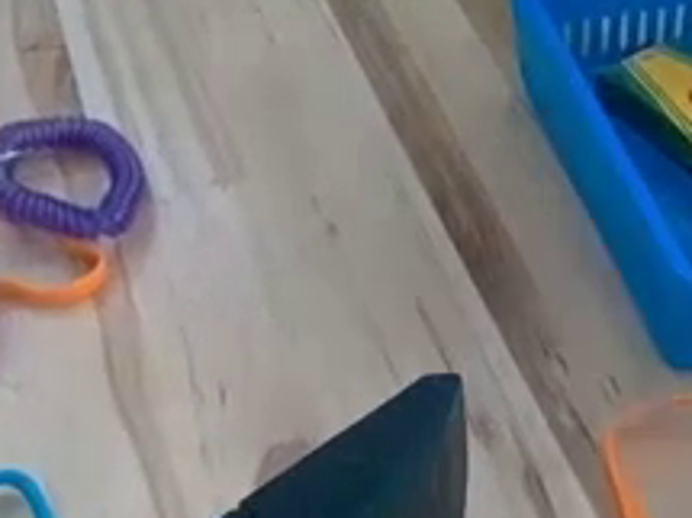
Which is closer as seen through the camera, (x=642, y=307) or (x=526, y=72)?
(x=642, y=307)

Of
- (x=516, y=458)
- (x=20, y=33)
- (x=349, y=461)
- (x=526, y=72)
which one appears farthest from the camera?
(x=20, y=33)

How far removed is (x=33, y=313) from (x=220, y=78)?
0.102 metres

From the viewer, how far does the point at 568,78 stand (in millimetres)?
268

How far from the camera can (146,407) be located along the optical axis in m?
0.282

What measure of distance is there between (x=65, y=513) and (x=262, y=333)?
0.064 meters

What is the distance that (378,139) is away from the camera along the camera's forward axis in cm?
34.0

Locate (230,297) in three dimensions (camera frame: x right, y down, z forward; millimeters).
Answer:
(-30, 10, 303)

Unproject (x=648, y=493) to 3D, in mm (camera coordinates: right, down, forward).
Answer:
(75, 59, 251)

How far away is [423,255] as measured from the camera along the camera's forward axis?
0.307m

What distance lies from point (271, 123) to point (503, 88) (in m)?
0.077

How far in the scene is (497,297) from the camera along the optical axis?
295 mm

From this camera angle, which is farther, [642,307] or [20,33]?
[20,33]

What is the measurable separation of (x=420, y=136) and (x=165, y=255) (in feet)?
0.283

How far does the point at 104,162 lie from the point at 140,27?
2.60 inches

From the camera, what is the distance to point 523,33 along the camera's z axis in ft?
1.038

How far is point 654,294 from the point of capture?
261 millimetres

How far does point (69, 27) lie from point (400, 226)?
14.6 centimetres

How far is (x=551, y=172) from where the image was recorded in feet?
1.066

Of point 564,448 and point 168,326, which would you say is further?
point 168,326

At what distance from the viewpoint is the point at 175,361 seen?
290 millimetres

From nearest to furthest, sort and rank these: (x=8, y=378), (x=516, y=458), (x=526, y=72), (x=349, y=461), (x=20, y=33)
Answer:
(x=349, y=461) < (x=516, y=458) < (x=8, y=378) < (x=526, y=72) < (x=20, y=33)

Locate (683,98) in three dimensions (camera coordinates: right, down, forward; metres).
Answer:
(0.107, -0.052, 0.319)
